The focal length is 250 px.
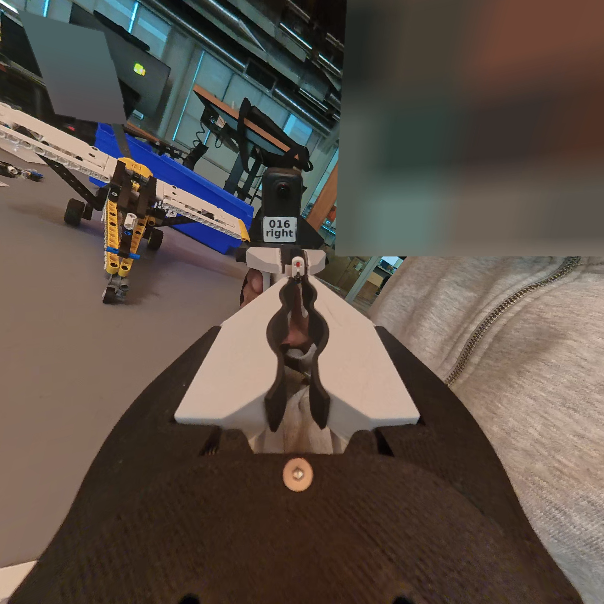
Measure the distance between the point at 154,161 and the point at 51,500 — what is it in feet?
1.659

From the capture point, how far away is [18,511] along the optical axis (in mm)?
100

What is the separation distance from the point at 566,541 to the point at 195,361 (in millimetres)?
147

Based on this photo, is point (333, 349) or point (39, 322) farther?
point (39, 322)

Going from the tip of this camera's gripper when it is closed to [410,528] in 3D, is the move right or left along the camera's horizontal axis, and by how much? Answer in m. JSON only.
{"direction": "right", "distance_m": 0.019}

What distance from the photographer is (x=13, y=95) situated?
1625 millimetres

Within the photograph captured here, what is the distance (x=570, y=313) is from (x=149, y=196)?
0.361 metres

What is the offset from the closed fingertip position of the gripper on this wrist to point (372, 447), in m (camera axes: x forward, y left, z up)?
(-0.095, -0.016, -0.048)

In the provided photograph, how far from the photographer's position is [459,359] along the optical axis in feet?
0.595

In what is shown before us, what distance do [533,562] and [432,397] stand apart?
0.106 ft

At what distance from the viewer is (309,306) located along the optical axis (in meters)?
0.127

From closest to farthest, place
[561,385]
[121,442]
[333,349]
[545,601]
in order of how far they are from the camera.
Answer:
[545,601] → [121,442] → [333,349] → [561,385]

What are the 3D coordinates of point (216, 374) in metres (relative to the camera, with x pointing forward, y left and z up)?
(0.076, 0.026, -0.022)

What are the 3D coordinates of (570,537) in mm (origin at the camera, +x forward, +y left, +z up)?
(92, -97, -85)

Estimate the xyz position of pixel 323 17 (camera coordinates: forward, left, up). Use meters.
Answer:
(3.255, -0.277, 3.655)

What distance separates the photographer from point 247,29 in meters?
3.924

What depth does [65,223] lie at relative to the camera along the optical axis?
1.012 feet

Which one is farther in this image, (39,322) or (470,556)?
(39,322)

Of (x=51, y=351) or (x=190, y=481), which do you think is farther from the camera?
(x=51, y=351)

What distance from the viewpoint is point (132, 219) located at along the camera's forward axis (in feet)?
0.762

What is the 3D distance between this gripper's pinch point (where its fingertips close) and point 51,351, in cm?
16.8

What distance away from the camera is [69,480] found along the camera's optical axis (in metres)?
0.116

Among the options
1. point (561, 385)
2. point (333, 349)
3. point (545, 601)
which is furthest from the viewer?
point (561, 385)

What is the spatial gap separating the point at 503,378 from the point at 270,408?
0.142m

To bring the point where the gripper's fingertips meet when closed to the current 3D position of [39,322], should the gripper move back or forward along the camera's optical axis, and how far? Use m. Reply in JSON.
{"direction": "forward", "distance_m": 0.024}

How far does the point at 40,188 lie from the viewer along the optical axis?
0.356 metres

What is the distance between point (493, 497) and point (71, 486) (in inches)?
6.38
